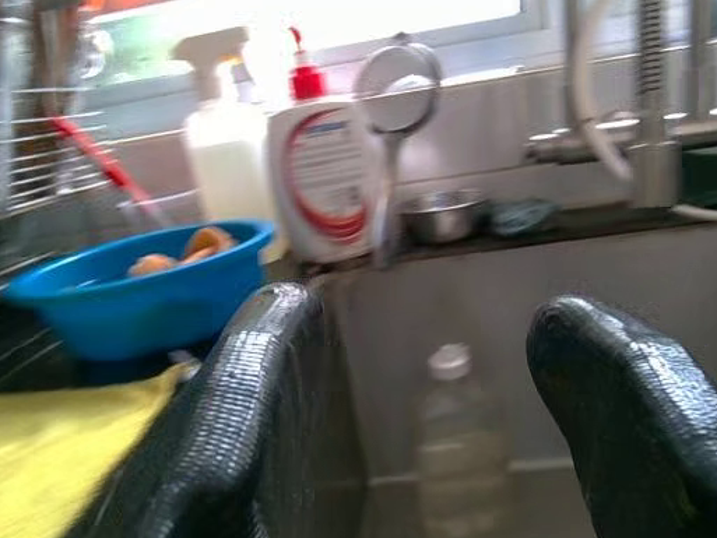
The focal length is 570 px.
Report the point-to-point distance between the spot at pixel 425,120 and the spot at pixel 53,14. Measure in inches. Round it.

11 inches.

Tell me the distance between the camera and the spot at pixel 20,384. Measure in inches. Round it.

13 inches.

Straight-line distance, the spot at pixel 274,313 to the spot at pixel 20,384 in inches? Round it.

13 inches.

